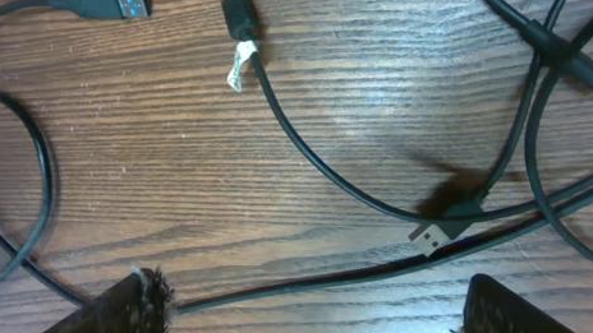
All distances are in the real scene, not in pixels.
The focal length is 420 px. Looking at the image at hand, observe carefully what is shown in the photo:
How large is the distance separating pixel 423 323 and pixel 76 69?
0.713 feet

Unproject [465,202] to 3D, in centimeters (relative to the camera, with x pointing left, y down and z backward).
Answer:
(-7.0, 1.5, -16.8)

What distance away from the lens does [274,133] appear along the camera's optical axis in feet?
0.636

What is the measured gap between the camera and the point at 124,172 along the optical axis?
0.228 metres

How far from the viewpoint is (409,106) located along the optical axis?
6.73 inches

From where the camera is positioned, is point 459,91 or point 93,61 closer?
point 459,91

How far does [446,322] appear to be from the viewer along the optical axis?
18.5cm

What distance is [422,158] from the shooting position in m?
0.174

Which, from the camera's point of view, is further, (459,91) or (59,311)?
(59,311)

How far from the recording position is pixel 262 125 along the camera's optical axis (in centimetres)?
19.5

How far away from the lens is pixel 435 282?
0.600 feet

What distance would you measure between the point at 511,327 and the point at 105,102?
8.41 inches

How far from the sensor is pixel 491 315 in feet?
0.264

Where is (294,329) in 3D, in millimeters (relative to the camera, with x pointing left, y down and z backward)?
(0, 81, -212)

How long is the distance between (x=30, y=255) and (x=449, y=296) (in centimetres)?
24.4

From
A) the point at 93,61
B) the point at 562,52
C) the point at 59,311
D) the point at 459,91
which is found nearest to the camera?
the point at 562,52

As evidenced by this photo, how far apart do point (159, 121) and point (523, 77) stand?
0.169 meters
